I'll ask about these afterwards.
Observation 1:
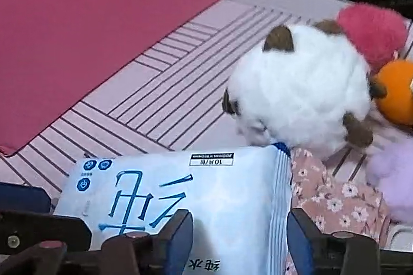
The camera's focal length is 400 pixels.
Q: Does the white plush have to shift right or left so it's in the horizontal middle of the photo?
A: left
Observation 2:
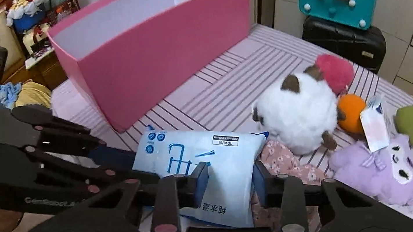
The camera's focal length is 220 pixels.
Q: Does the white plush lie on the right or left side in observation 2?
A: right
